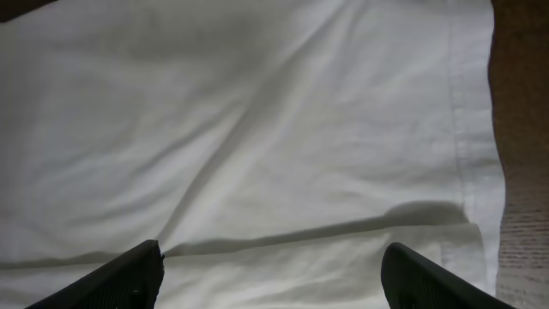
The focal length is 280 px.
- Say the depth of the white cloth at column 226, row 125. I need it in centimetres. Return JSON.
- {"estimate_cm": 19}
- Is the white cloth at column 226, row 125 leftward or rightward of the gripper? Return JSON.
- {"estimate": "left"}
